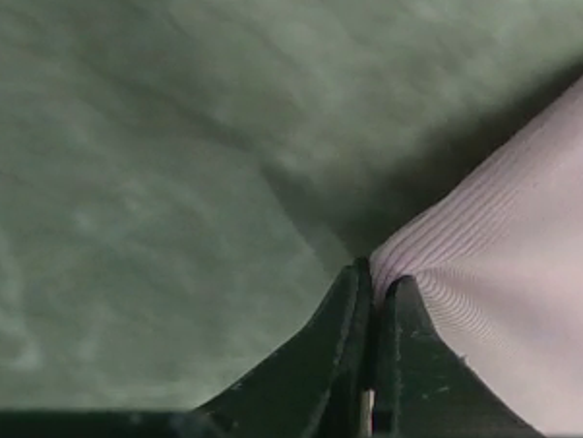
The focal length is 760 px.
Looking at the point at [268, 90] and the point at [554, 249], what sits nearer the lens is the point at [268, 90].
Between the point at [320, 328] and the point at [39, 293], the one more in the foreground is the point at [320, 328].
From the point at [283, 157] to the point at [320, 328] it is 62 millimetres.
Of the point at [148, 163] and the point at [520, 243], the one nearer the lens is the point at [148, 163].
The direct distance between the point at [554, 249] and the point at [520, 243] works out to 15 millimetres.
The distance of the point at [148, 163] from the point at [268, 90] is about 27 millimetres.
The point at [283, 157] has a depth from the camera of 163 millimetres.
